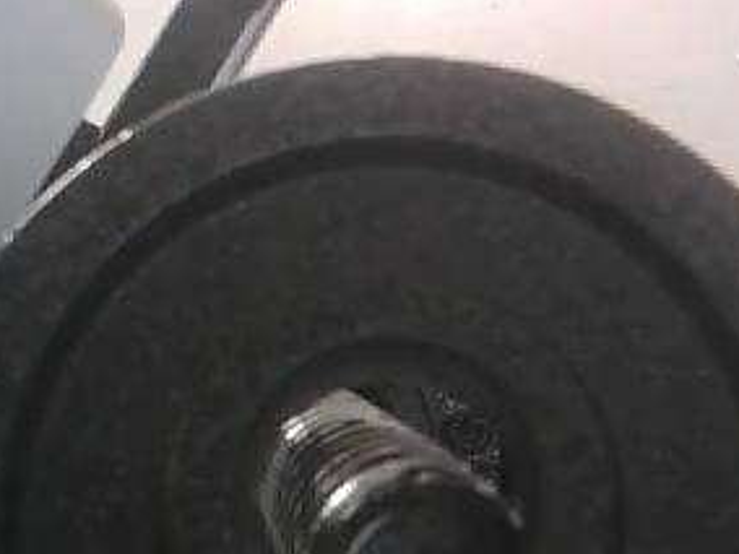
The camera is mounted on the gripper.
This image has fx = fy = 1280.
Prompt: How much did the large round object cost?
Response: Can't tell from the photo.

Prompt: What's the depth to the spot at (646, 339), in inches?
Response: 4.0 inches

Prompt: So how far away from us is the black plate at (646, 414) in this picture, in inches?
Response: 4.0 inches

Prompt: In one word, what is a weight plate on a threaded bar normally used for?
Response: Exercise

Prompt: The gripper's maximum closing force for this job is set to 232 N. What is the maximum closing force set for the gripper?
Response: The maximum closing force is set to 232 N.

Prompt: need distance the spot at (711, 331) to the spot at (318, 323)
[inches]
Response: 1.2 inches

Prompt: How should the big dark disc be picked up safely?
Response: Grip it firmly by its rim and keep it well supported, as it may be heavy.

